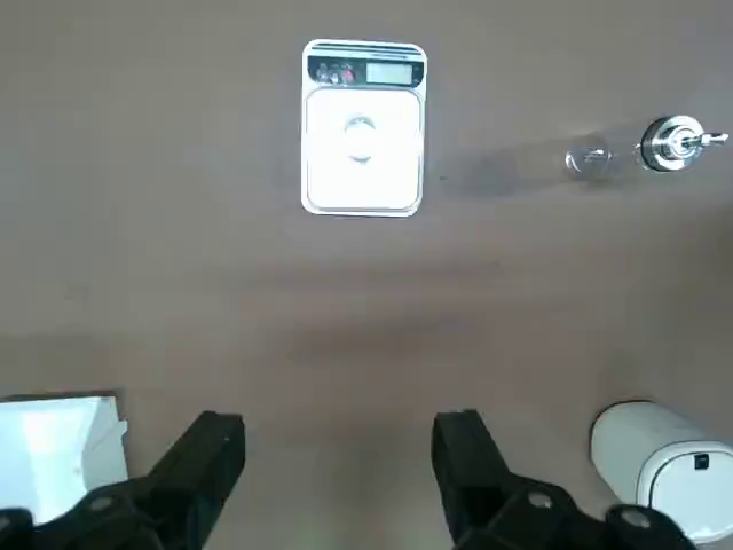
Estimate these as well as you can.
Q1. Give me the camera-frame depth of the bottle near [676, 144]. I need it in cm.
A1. roughly 41.2 cm

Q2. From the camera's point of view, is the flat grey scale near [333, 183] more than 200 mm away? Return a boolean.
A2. true

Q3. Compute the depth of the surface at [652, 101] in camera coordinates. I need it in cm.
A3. roughly 56.9 cm

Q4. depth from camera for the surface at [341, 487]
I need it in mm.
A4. roughly 654 mm

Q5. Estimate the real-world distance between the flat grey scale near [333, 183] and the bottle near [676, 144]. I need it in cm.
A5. roughly 35.6 cm

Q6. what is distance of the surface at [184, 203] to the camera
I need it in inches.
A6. roughly 22.1 in

